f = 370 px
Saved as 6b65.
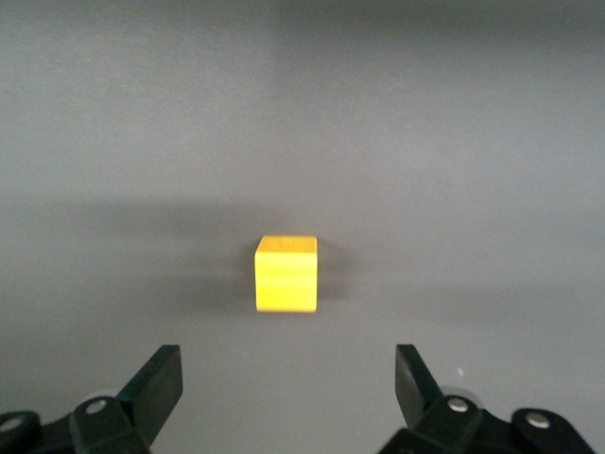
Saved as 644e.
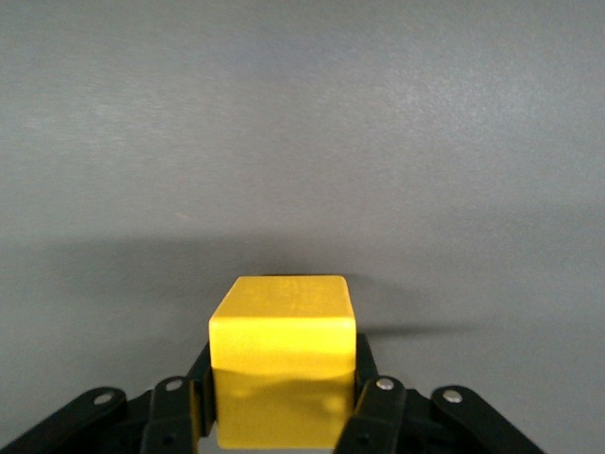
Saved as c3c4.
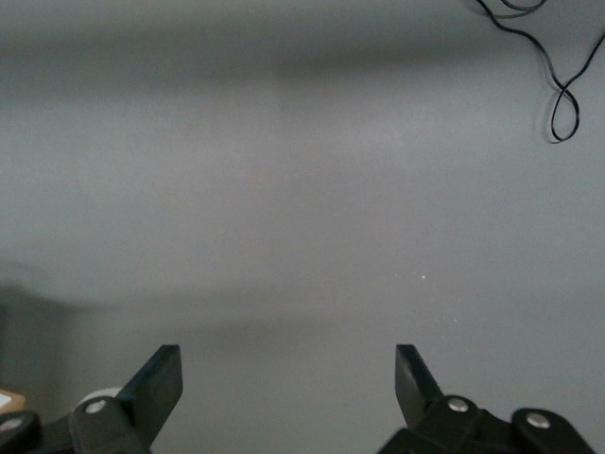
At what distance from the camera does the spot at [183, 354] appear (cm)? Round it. about 60 centimeters
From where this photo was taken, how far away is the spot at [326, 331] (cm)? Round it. about 58 centimeters
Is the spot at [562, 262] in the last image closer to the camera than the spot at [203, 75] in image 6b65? no
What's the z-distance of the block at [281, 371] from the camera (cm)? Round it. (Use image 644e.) about 12 centimeters
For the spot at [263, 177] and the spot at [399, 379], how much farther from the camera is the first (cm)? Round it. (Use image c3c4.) about 41 centimeters
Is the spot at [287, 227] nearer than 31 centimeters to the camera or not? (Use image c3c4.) no
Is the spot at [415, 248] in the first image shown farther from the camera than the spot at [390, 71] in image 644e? yes
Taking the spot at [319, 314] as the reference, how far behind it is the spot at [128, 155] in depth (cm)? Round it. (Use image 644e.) about 5 centimeters
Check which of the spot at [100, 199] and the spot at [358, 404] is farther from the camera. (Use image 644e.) the spot at [100, 199]
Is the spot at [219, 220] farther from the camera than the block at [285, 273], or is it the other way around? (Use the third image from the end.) the spot at [219, 220]
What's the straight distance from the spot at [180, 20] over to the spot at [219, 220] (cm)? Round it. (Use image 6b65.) about 17 centimeters
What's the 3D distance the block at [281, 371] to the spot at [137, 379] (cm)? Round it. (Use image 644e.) about 12 centimeters
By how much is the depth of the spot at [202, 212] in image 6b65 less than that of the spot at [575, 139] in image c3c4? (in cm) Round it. 19 centimeters
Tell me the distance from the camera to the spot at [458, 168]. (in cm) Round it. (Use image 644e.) about 17 centimeters
